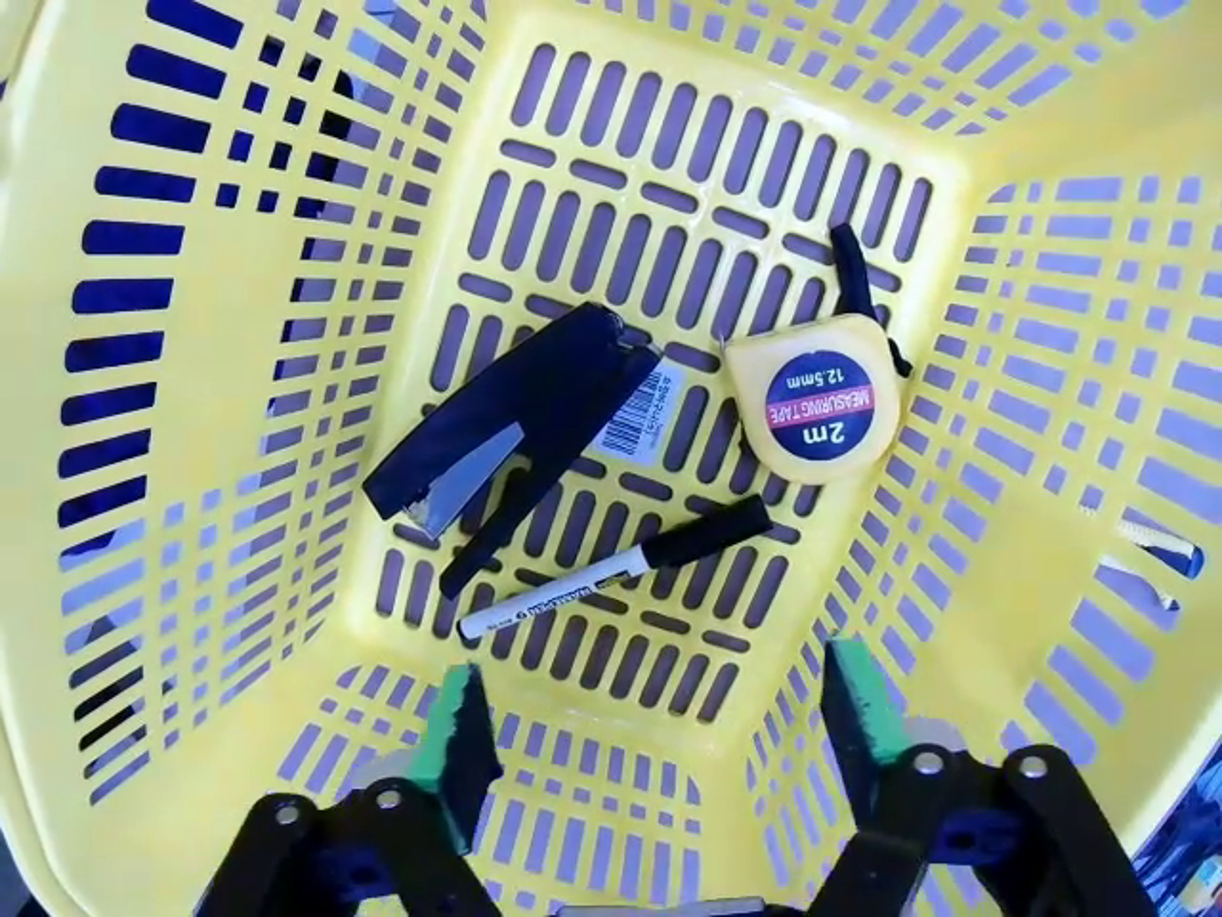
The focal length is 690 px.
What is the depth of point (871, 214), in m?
0.237
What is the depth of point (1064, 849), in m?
0.066
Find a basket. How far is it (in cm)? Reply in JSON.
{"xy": [287, 214], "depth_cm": 15.9}
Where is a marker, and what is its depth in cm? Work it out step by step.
Position in the image: (745, 520)
Edge pixels: (460, 634), (767, 511)
Apparent span = sqrt((767 - 460)^2 + (634 - 511)^2) = 331 px
True span ≈ 13.5 cm
Depth = focal length * true span / apparent span = 690 * 13.5 / 331 = 28.1 cm
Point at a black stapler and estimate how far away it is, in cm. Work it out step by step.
Position in the image: (545, 400)
Edge pixels: (462, 388), (556, 478)
Apparent span = sqrt((556 - 462)^2 + (478 - 388)^2) = 130 px
True span ≈ 4.5 cm
Depth = focal length * true span / apparent span = 690 * 4.5 / 130 = 23.9 cm
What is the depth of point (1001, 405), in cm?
18.6
